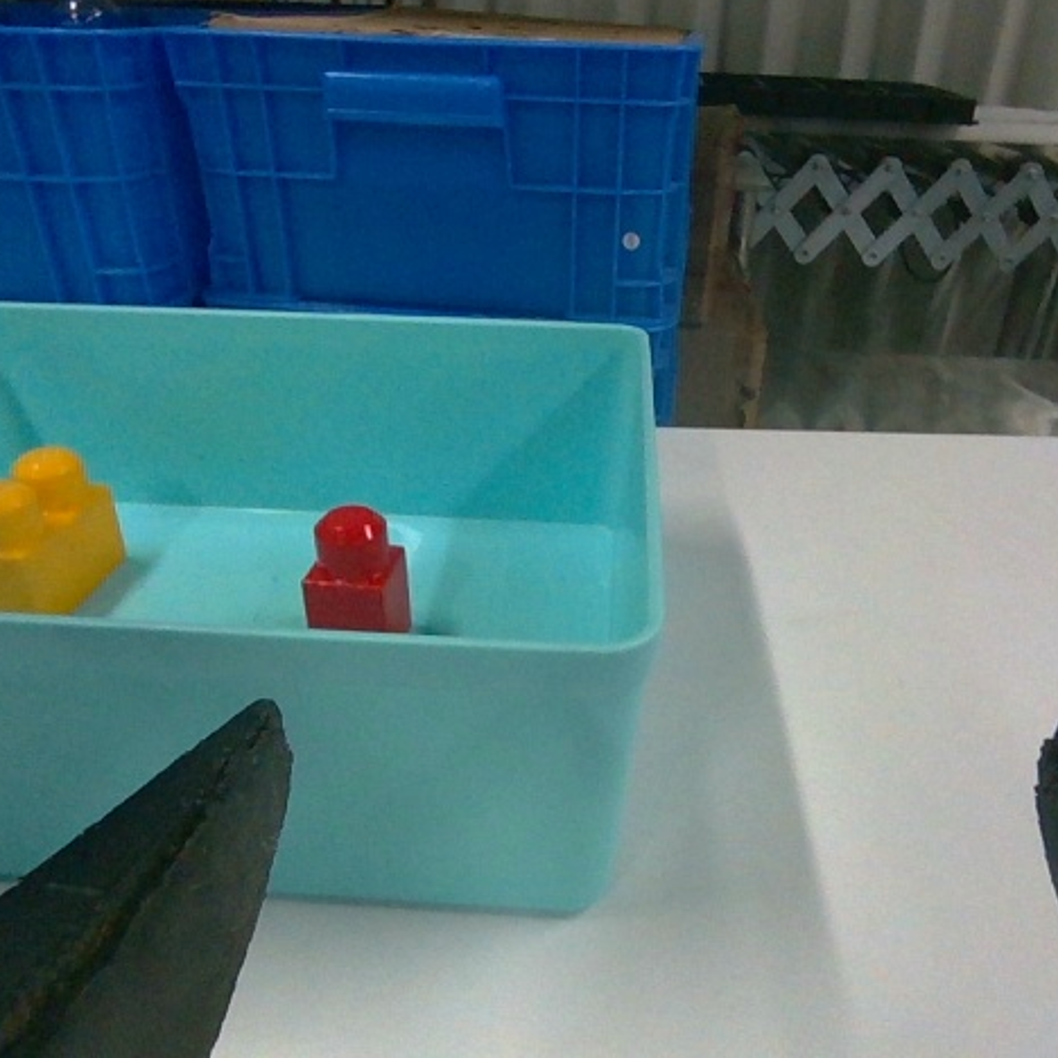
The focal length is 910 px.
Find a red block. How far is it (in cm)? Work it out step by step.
Pixel: (356, 570)
Endpoints: (310, 568), (405, 568)
Span in the image = 405 − 310 = 95 px
True span ≈ 3.4 cm
Depth = focal length × true span ÷ span in the image = 910 × 3.4 ÷ 95 = 32.6 cm
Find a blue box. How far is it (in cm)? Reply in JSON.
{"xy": [521, 753], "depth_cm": 21.5}
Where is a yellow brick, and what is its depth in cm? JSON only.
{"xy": [39, 532], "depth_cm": 34.1}
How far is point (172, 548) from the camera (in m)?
0.410
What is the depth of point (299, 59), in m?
0.518
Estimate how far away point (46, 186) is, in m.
0.533
